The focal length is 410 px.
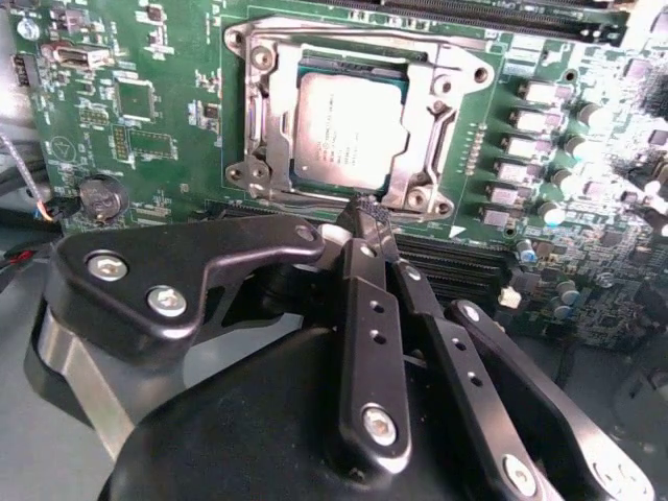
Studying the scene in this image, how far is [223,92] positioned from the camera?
171 mm

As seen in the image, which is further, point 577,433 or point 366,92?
point 366,92

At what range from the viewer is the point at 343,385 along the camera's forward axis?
0.224 feet

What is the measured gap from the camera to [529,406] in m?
0.095

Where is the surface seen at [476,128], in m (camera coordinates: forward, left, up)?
(0.165, -0.057, 0.048)

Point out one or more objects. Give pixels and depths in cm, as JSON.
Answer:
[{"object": "cpu cover", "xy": [438, 110], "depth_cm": 16.0}]

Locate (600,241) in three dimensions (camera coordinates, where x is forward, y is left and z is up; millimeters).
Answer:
(182, -119, 3)

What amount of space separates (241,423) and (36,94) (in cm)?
19.4

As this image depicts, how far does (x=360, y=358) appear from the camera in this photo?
0.074 meters

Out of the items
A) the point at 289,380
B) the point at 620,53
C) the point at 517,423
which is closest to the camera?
the point at 289,380

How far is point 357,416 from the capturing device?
0.063 m

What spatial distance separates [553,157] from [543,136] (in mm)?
10

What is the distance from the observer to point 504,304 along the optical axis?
0.597 ft

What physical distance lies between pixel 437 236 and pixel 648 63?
9.9 centimetres

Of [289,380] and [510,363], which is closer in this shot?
[289,380]

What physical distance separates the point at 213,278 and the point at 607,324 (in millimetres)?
203

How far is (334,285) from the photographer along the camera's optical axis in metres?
0.107

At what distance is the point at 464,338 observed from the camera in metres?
0.098
